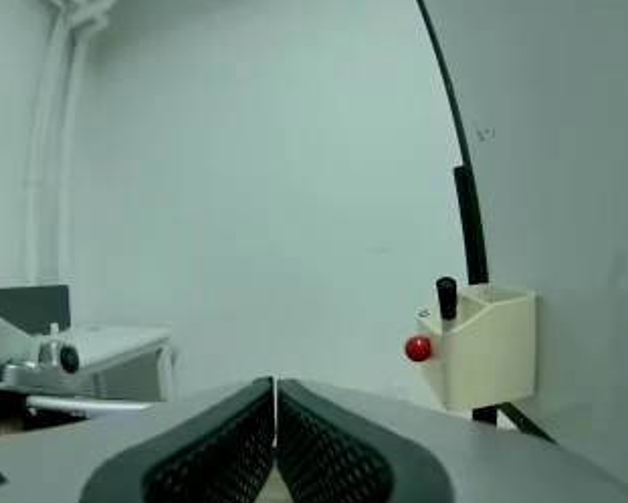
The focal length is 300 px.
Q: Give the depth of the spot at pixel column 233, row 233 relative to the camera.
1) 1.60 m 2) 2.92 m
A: 1)
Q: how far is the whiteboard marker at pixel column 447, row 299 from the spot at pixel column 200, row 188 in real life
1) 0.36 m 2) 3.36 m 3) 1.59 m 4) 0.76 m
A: 3)
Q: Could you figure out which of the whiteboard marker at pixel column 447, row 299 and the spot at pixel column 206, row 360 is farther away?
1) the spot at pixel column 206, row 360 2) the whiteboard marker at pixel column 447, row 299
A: 1)
